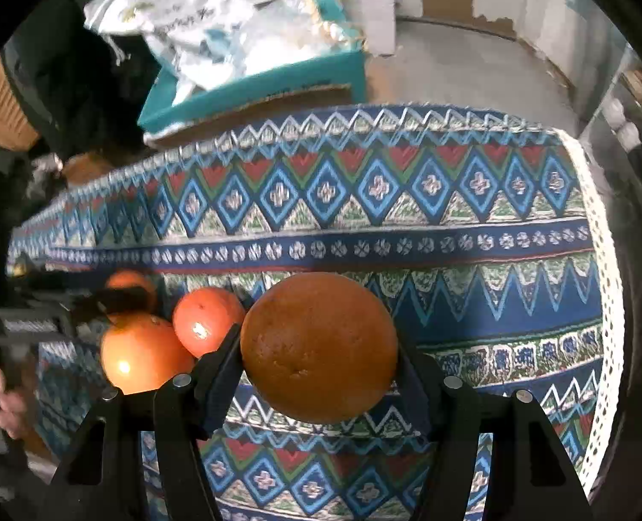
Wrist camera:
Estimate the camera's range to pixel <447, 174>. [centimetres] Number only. 15.8
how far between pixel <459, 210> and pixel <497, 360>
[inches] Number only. 3.9
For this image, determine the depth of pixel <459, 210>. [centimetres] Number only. 15.6
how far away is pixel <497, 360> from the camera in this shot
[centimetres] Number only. 12.5
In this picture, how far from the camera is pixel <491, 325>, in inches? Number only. 5.3
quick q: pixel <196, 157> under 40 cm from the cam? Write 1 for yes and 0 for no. 1
